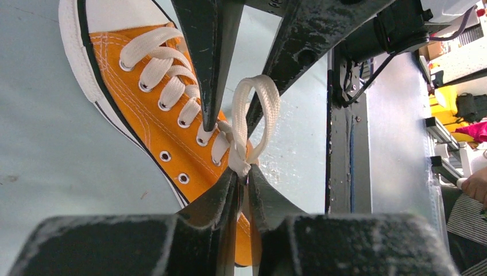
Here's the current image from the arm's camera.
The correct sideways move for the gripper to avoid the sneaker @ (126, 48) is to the right.
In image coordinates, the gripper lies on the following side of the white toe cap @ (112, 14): right.
